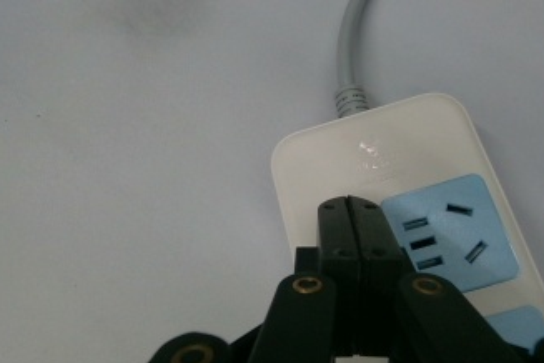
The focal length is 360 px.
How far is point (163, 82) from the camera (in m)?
0.175
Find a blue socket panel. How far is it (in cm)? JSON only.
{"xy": [446, 233], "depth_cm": 11.1}
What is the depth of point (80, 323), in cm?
14.8
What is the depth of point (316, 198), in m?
0.120
